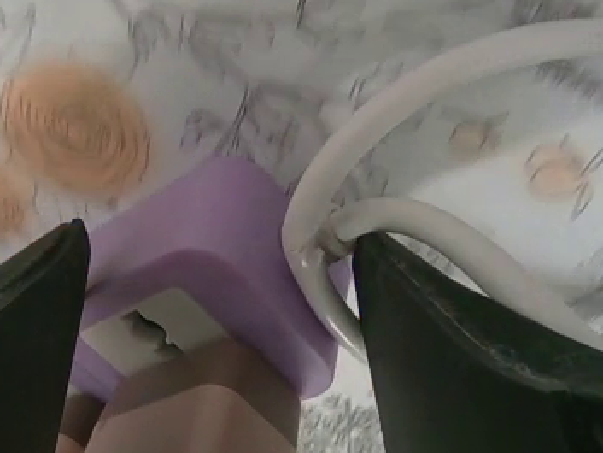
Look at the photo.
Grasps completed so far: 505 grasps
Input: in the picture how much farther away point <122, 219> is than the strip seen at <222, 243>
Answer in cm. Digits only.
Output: 2.6
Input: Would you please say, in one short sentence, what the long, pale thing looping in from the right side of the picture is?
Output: It looks like a white cable.
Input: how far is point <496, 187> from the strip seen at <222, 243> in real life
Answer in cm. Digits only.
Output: 6.0
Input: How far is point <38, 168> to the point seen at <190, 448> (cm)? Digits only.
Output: 8.1
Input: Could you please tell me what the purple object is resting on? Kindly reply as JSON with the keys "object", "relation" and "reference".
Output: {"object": "purple object", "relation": "on", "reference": "patterned surface"}
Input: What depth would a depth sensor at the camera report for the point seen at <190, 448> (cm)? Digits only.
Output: 12.4
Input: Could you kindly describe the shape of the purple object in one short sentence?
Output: It is boxy with rounded corners.
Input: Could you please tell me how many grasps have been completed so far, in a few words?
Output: 505 grasps
